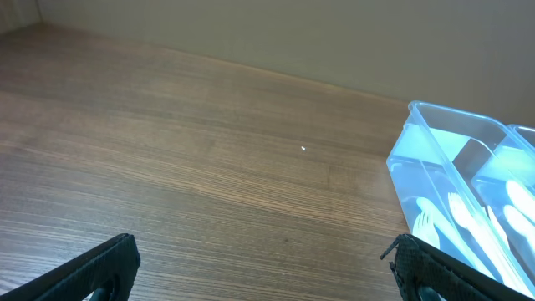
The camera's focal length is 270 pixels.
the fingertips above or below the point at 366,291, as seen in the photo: Above
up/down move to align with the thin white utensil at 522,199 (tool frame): Down by 120 millimetres
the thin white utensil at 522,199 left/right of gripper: Right
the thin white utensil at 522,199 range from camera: 319 millimetres
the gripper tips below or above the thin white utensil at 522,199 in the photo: Below
